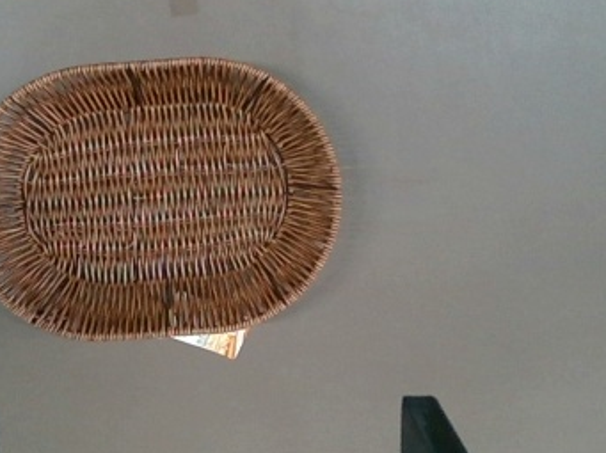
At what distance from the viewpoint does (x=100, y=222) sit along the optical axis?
564mm

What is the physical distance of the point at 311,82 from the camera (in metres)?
0.57

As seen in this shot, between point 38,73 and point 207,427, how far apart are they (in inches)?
13.31

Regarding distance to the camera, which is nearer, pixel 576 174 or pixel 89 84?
pixel 89 84

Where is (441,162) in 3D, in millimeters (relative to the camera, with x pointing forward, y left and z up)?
(594, -116, 56)

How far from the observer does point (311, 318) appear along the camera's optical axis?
61.1cm

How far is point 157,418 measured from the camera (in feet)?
2.02

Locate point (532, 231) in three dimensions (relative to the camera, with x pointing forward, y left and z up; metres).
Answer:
(0.614, -0.196, -0.003)

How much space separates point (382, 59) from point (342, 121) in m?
0.06

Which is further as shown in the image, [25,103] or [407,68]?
[407,68]

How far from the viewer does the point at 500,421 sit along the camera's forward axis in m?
0.65

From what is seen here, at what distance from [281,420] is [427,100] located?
1.005ft

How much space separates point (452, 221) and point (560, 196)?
0.10 m

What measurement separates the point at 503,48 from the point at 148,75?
294 mm

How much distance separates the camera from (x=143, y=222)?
22.31 inches

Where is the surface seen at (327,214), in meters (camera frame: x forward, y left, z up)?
(0.558, -0.019, 0.011)

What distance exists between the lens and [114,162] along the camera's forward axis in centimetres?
55.5

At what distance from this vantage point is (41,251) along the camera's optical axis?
561 mm

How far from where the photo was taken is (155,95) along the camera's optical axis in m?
0.54

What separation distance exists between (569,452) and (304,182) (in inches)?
13.82

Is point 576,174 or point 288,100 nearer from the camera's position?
point 288,100
